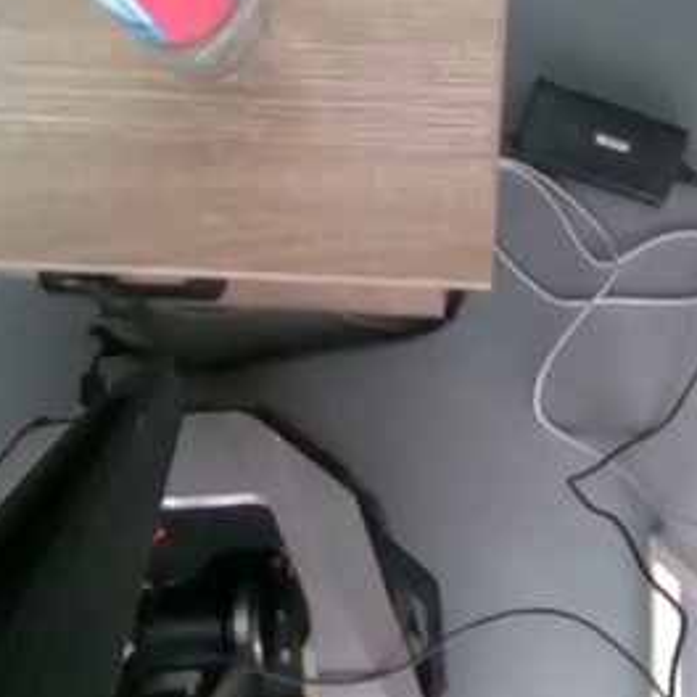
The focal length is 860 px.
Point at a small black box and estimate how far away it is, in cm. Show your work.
Location: (592, 141)
Endpoints: (522, 117), (680, 171)
Size in pixels = sqrt((680 - 522)**2 + (171 - 117)**2) = 167 px
Physical size ~ 21.2 cm
Depth = focal length * physical size / size in pixels = 860 * 21.2 / 167 = 109.2 cm
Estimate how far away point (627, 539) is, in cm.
115.9
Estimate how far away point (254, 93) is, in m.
0.388
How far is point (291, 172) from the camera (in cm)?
39.1
